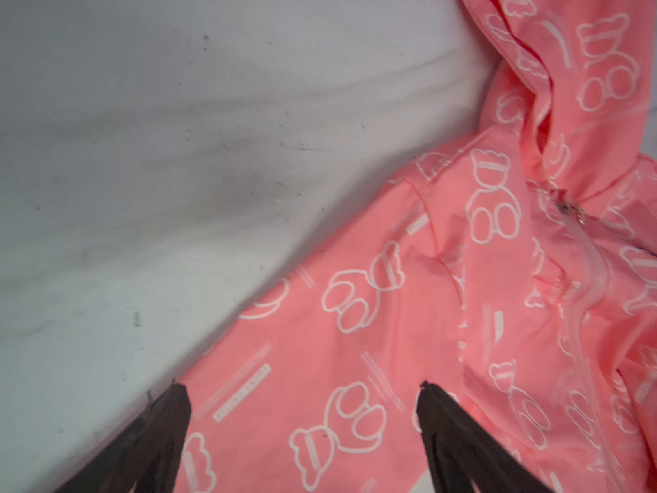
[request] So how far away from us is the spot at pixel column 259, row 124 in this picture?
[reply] 18.8 cm from the camera.
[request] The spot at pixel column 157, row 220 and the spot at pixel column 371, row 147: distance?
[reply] About 16.0 cm, straight-line.
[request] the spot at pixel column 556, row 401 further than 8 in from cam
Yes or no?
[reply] yes
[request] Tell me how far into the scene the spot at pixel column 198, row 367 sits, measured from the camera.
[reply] Approximately 16.3 cm.
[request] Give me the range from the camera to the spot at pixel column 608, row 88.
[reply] That's 26.5 cm.
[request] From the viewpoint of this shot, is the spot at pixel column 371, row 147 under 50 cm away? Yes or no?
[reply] yes
